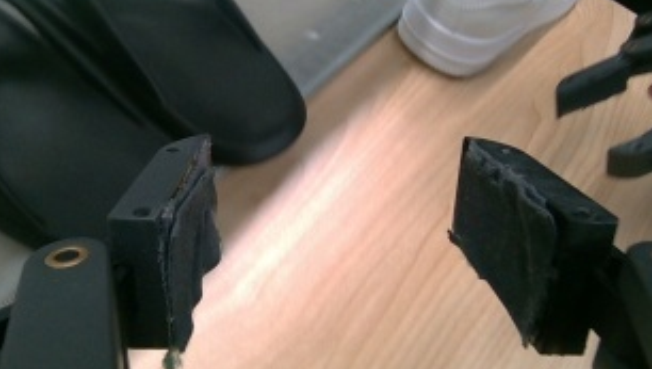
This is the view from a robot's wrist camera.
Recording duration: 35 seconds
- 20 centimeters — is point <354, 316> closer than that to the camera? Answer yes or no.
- no
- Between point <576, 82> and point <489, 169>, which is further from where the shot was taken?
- It would be point <576, 82>.
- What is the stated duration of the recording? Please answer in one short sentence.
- The stated duration of the recording is 35 seconds.
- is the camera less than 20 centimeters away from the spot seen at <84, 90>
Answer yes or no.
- no
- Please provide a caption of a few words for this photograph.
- Open gripper above a wood-grain surface
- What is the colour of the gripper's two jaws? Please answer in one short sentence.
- The gripper's two jaws are black.
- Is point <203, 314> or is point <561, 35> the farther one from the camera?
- Point <561, 35>.
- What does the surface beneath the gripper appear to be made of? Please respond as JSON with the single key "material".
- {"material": "wood"}
